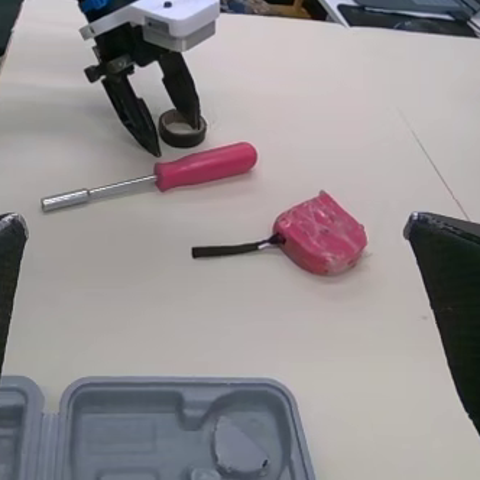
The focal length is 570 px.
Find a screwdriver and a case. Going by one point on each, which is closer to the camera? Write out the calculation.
Screwdriver: pixel (221, 162), depth ≈ 43.3 cm
Case: pixel (135, 450), depth ≈ 27.3 cm
Comparison: 27.3 < 43.3
Closer: case
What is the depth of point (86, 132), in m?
0.469
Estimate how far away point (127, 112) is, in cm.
43.6
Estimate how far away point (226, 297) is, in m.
0.362
